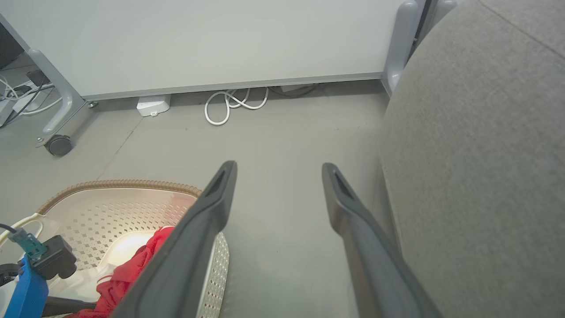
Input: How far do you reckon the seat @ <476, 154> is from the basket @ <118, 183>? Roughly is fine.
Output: 426 millimeters.
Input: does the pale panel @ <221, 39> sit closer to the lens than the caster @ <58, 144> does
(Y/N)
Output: Y.
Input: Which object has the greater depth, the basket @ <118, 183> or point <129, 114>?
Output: Point <129, 114>.
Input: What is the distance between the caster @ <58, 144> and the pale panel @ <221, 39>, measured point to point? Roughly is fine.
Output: 571 millimeters.
